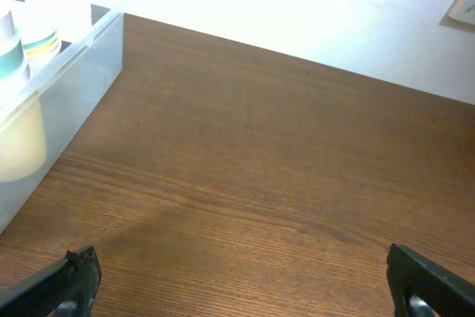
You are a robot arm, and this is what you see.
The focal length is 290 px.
Tell me the sideways distance I'd have to cover to line up with the container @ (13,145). Measure in centimeters. No need to be exact. Count left as positive. -> 16
What depth would a depth sensor at the camera report for the container in centimeters? No need to be exact. -> 20
